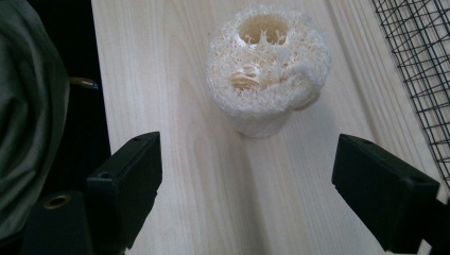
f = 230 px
1. how wide the pale loofah sponge is? (Unit: cm) Round it. Number only.
6
2. Give me the range from the camera to the pale loofah sponge. (Unit: cm) Round it. Number only.
11
